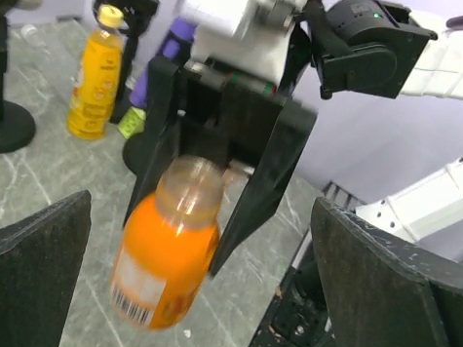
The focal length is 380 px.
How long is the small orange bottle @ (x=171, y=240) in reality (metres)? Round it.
I make the small orange bottle @ (x=171, y=240) about 0.12 metres.
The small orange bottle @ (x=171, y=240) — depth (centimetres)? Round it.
It's 23 centimetres away.
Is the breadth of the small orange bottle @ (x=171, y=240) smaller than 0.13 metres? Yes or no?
yes
